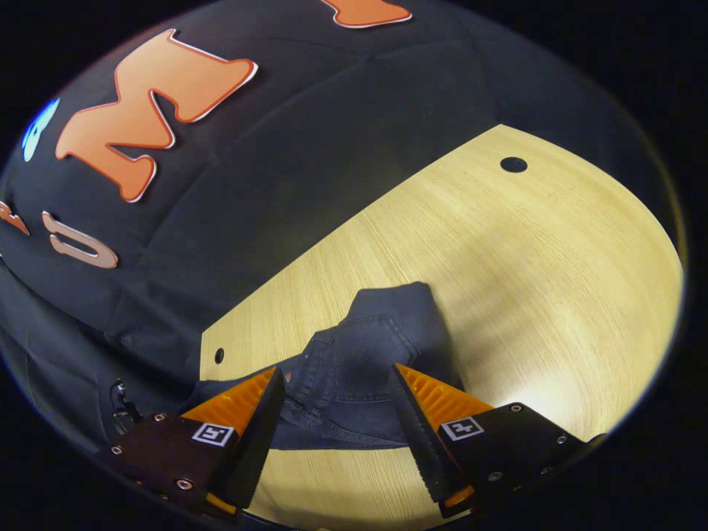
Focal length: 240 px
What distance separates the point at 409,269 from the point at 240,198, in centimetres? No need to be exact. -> 32 centimetres
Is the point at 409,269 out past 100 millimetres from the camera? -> yes
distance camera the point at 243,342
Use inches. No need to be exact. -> 20 inches
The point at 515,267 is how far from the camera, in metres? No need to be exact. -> 0.25 metres
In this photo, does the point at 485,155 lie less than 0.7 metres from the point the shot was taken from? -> yes
